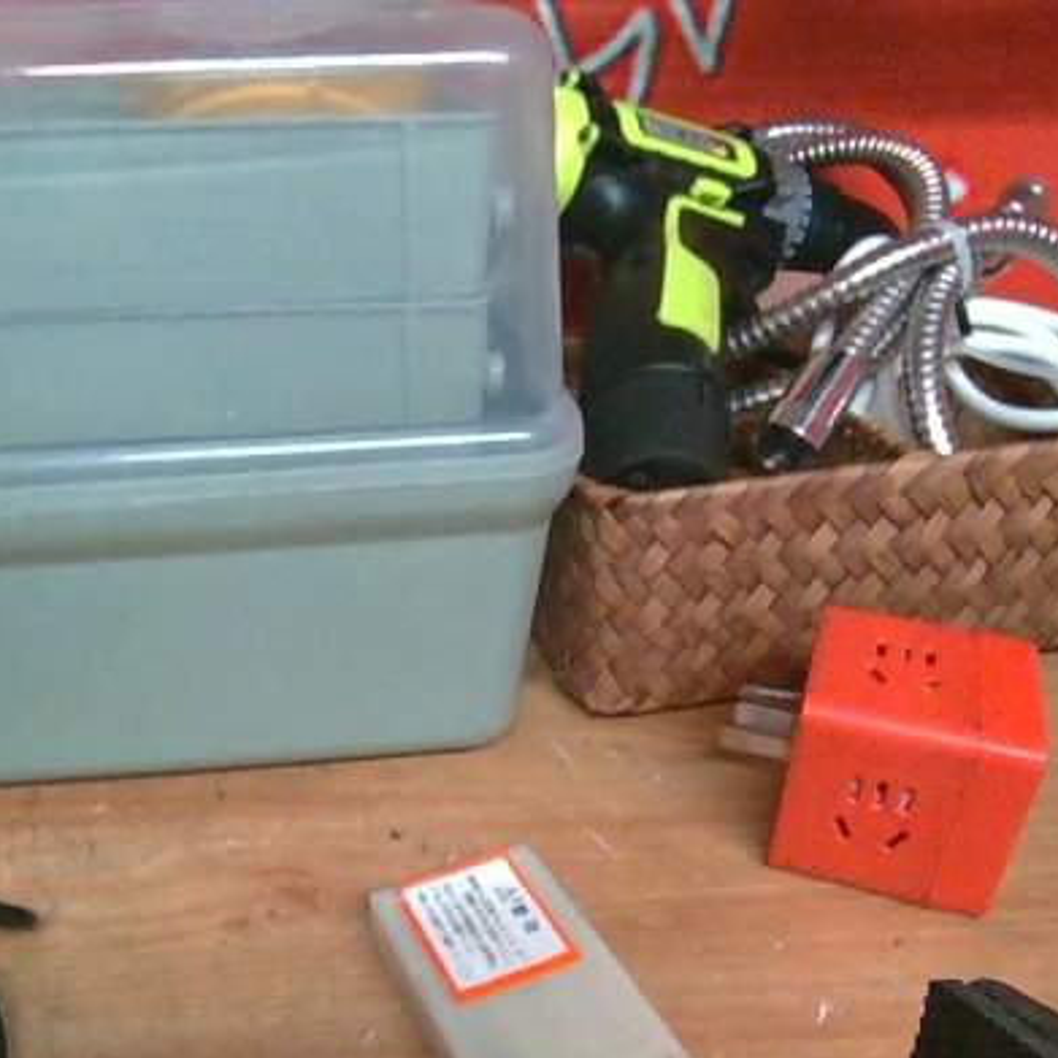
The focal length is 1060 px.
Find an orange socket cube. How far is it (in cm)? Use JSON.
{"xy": [907, 759], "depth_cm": 26.9}
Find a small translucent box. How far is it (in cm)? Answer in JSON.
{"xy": [556, 1051], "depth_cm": 23.7}
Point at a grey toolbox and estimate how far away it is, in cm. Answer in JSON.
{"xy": [28, 407], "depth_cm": 27.0}
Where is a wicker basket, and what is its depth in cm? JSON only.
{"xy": [867, 556], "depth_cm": 34.2}
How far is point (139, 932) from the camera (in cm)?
29.4
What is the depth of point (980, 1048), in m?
0.083
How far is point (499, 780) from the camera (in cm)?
34.4
